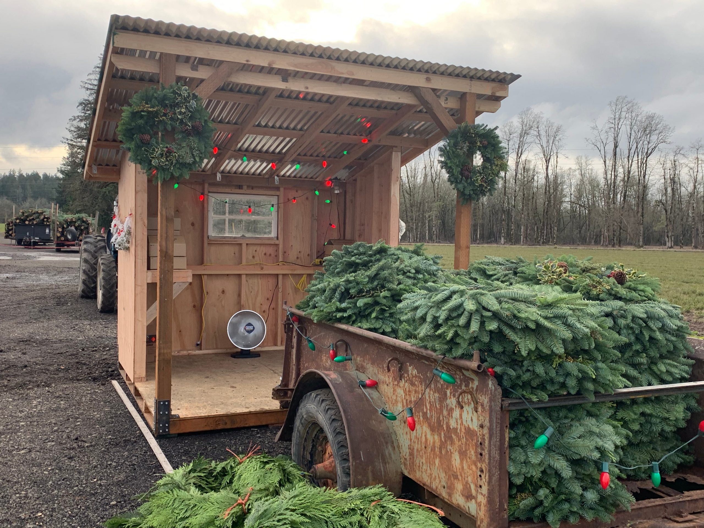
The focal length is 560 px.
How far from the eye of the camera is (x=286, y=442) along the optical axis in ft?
16.8

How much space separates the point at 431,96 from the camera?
5824mm

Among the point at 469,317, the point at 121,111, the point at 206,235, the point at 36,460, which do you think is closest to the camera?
the point at 469,317

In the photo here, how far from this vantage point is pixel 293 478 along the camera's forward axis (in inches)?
117

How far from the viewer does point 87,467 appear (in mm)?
4359

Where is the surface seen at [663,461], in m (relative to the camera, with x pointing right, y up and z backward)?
(1.51, -0.96, -2.72)

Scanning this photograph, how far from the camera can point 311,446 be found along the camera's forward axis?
3387 millimetres

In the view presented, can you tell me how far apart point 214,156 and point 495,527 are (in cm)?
641

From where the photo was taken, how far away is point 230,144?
702 cm

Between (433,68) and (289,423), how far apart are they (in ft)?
12.3

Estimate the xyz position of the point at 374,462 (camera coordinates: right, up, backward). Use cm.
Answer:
(11, -95, -269)

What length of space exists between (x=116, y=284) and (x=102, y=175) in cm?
498

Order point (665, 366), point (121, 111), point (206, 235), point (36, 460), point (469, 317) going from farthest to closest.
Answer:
point (206, 235) > point (121, 111) > point (36, 460) > point (665, 366) > point (469, 317)

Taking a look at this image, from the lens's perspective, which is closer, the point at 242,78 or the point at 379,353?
the point at 379,353

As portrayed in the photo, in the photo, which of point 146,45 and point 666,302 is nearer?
point 666,302

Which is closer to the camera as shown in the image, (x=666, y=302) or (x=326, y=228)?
(x=666, y=302)

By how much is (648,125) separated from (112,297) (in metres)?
55.4

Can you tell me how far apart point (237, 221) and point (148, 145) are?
12.1ft

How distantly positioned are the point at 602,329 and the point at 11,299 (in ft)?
51.3

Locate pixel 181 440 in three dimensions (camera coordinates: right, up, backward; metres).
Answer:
(-1.54, -1.59, -5.08)

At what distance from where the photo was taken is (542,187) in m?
56.2

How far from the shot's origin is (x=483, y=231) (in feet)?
189

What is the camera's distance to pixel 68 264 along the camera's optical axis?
24953 millimetres
